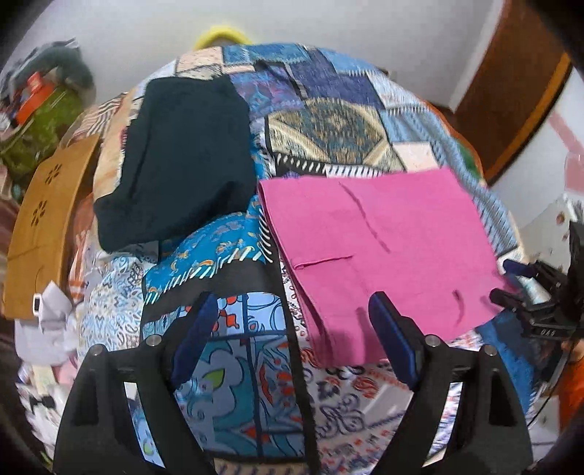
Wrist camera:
Looking at the patchwork bedspread located at (329, 121) and the dark folded garment located at (179, 161), the one further back is the patchwork bedspread.
A string stretched from the dark folded garment located at (179, 161) to the patchwork bedspread located at (329, 121) would measure 9.8 inches.
The distance from pixel (457, 171) to pixel (343, 319) is 16.6 inches.
The direct distance between pixel (299, 401) and pixel (268, 391) works out to 0.8 inches.
